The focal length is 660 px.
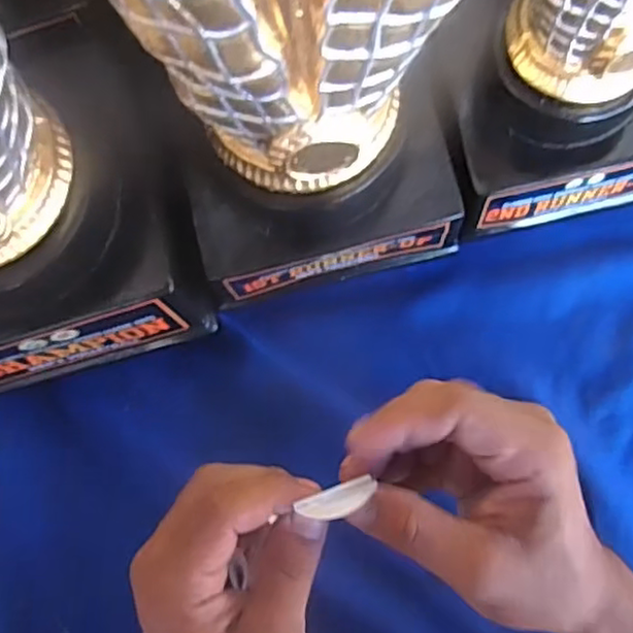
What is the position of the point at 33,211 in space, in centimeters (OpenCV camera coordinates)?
(-14.3, -4.8, 35.0)

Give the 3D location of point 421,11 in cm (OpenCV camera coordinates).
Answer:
(3.9, -10.7, 26.5)

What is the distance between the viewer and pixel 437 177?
42.4 centimetres

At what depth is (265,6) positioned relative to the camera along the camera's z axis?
254 mm

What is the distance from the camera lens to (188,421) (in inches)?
17.37

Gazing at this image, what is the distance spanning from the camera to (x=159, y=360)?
463mm

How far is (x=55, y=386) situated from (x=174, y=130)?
0.191 metres

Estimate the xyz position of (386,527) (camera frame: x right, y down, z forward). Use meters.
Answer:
(0.027, 0.084, 0.247)

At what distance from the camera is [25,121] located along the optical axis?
1.077ft

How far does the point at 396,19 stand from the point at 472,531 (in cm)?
19.1

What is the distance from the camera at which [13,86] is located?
0.318 metres

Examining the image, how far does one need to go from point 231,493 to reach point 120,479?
221 mm

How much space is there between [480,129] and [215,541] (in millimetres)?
334

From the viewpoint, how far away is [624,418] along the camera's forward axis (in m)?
0.432

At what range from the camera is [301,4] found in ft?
0.855

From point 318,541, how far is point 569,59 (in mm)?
288

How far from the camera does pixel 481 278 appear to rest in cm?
46.3
